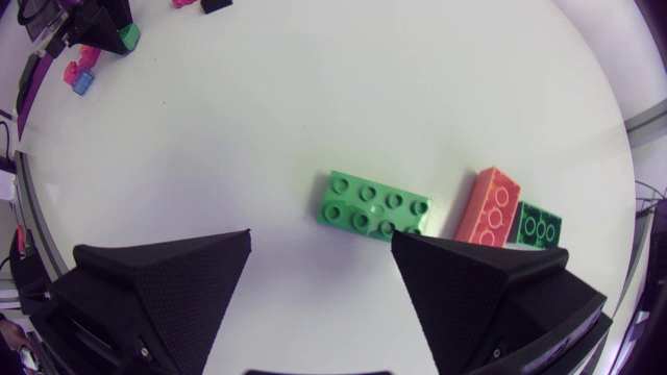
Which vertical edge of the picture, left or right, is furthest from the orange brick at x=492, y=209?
left

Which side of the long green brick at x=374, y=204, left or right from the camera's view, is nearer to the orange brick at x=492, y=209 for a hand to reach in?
right

